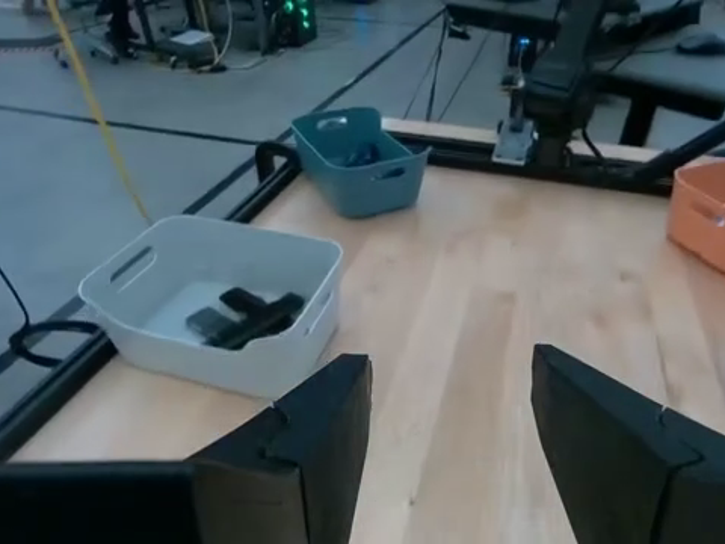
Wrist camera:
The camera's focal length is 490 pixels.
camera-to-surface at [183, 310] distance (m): 0.509
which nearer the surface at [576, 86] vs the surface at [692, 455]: surface at [692, 455]
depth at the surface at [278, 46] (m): 4.455
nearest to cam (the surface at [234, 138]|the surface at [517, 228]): surface at [517, 228]
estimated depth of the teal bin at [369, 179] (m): 0.605
